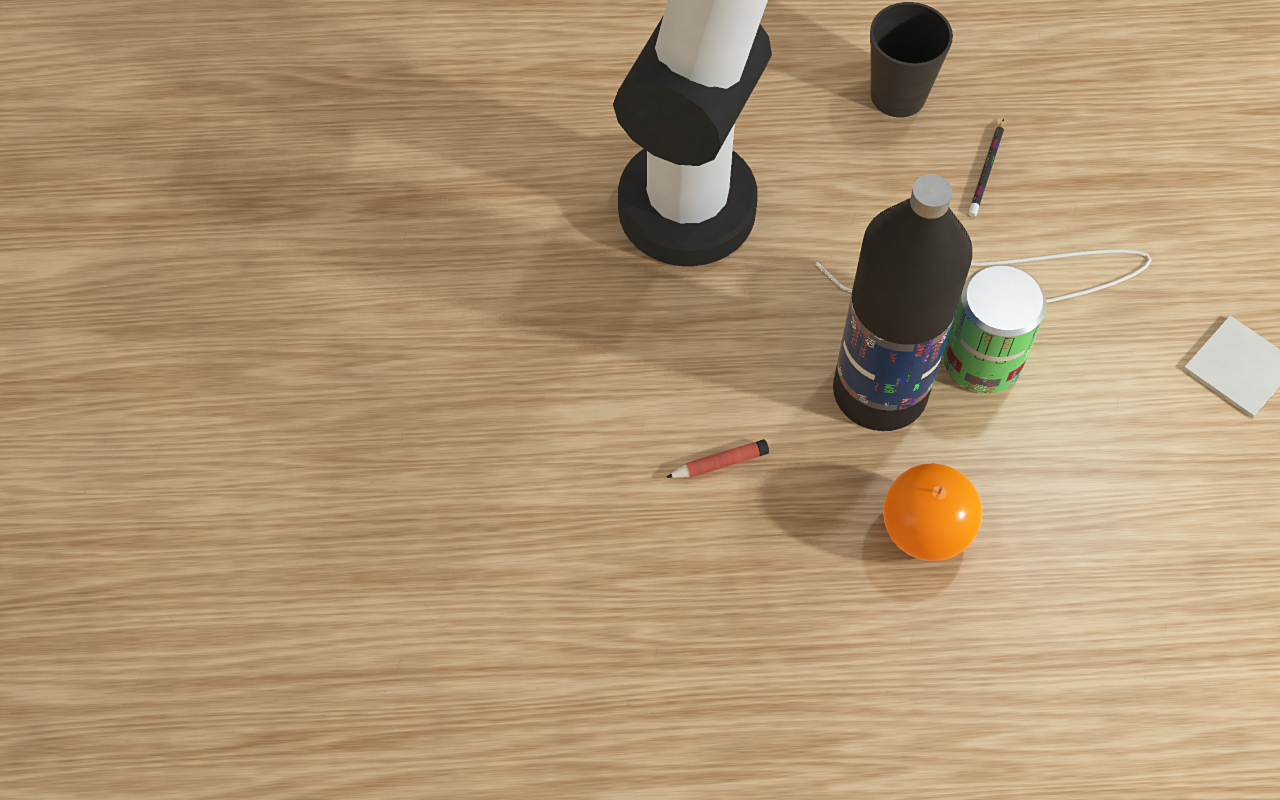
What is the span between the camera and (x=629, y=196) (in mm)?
1633

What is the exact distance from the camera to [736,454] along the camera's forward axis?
5.005 ft

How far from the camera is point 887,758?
55.40 inches

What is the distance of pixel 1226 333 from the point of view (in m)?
1.596

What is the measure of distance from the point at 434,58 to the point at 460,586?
58.5 centimetres

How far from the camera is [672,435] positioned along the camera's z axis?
155.0 centimetres

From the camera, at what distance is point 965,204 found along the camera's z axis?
167.2 centimetres

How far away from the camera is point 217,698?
1.430m

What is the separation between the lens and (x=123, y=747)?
1410 millimetres

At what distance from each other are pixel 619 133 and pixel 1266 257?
0.639 m

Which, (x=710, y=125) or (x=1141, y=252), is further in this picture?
(x=1141, y=252)

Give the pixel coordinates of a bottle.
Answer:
(902, 308)

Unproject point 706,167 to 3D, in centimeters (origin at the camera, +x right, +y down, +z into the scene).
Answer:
(6.0, -21.0, 154.5)

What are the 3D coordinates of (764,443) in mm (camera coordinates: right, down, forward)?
(111, 39, 1531)

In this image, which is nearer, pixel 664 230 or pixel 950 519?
pixel 950 519

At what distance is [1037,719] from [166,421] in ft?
2.657

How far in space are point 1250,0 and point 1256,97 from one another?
129 millimetres

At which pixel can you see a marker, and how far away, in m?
(722, 460), 1.523 m
